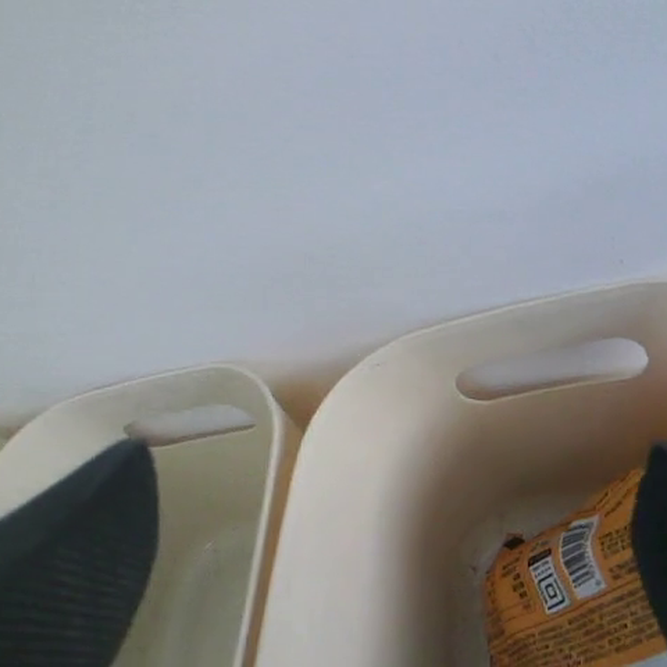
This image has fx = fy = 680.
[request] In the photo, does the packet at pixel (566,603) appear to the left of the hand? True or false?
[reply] false
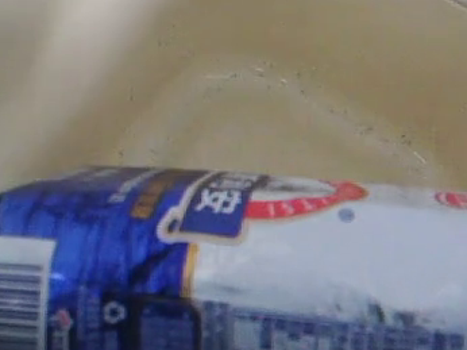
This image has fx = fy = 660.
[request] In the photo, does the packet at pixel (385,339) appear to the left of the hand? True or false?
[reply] false
